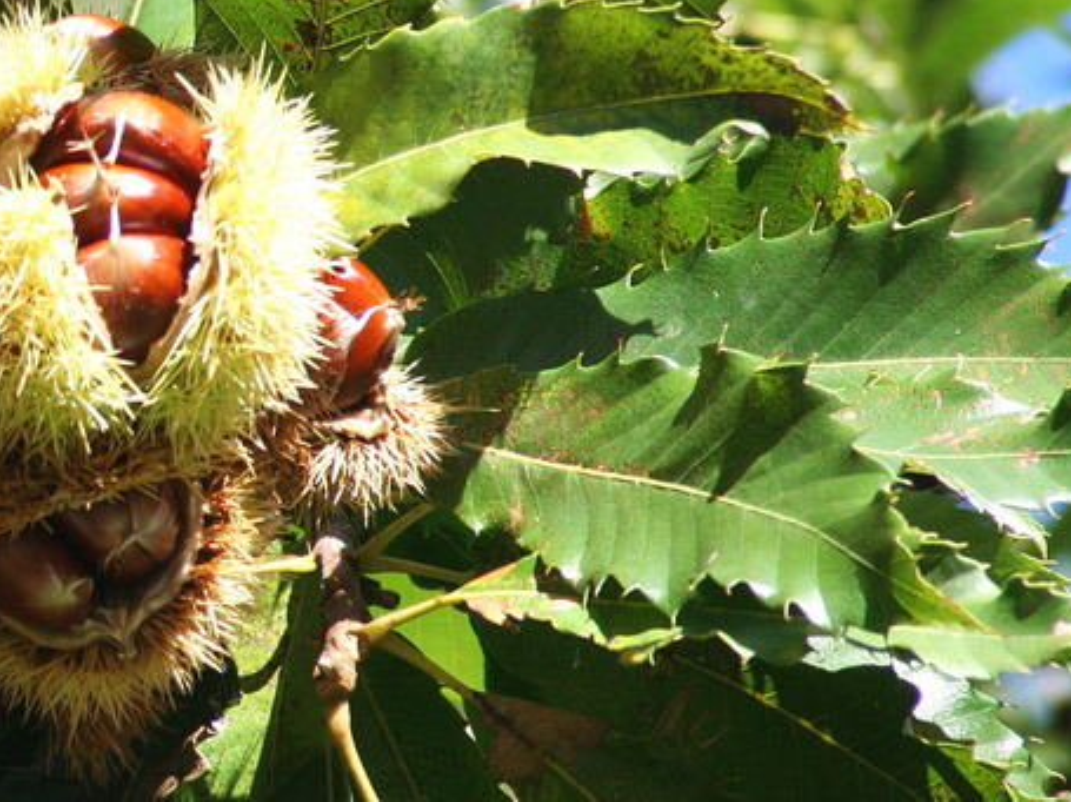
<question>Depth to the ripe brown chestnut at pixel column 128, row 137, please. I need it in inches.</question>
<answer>18.7</answer>
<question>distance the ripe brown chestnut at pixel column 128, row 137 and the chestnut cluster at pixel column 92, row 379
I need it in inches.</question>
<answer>1.7</answer>
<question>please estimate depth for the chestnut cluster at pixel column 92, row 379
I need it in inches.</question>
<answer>17.9</answer>
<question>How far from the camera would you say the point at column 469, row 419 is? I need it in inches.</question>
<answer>20.1</answer>
